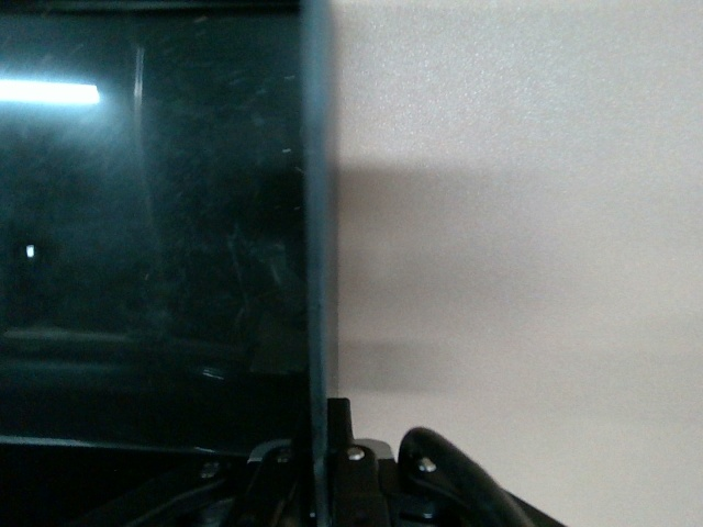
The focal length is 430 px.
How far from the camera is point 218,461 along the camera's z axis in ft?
0.371

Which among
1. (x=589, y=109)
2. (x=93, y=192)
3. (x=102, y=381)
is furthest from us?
(x=102, y=381)

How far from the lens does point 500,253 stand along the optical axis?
18.3 centimetres

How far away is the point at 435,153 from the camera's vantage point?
0.572 feet

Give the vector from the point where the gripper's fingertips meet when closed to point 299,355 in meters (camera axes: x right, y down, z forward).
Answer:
(-0.015, -0.017, 0.038)

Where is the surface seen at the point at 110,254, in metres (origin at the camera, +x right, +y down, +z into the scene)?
(-0.113, -0.005, 0.195)

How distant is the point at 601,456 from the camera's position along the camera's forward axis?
0.208m

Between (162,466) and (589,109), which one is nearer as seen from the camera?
(589,109)

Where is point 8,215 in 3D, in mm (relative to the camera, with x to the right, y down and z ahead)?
(-158, -23, 192)

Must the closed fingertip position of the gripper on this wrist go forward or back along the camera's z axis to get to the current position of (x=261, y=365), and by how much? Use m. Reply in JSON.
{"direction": "forward", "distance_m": 0.041}

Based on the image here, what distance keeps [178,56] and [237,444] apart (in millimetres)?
183

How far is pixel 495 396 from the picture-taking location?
0.203m

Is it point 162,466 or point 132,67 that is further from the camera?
point 162,466

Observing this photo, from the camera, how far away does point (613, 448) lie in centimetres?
20.6

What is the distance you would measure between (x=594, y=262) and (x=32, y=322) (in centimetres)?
26.3

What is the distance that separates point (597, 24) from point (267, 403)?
0.214m

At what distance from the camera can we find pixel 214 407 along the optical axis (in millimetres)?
212

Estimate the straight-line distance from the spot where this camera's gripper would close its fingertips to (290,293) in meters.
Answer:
0.059

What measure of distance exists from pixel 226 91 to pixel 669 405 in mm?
244

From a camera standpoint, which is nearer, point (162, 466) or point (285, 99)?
point (285, 99)

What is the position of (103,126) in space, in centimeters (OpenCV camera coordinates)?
(-10.7, -5.9, 18.0)

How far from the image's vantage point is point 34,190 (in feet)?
0.619

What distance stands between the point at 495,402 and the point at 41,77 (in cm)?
24.8

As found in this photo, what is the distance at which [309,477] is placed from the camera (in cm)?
12.2

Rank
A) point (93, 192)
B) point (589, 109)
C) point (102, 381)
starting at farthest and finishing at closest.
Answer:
point (102, 381), point (93, 192), point (589, 109)

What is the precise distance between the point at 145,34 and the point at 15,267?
0.124 m

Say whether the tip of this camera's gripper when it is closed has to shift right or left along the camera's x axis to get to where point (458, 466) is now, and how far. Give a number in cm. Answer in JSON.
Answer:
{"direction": "right", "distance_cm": 3.8}
